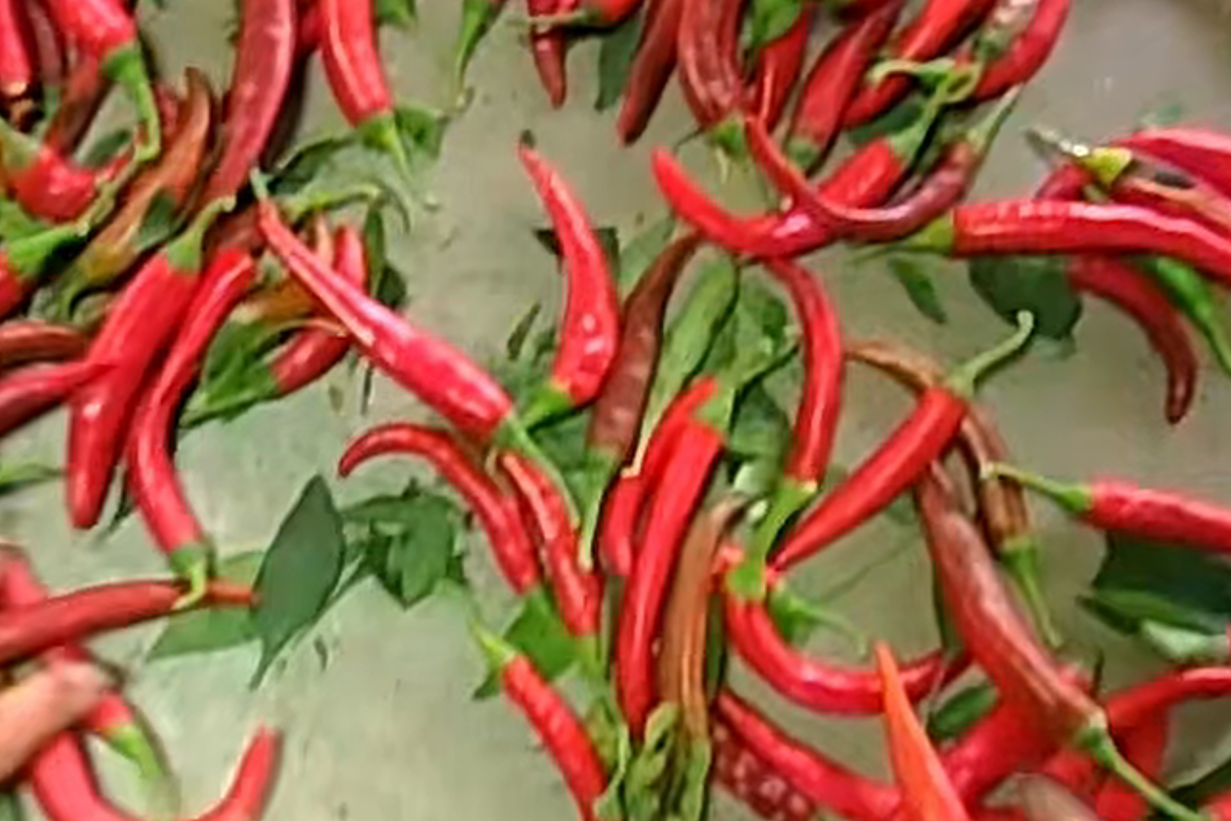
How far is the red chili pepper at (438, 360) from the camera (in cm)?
51.1
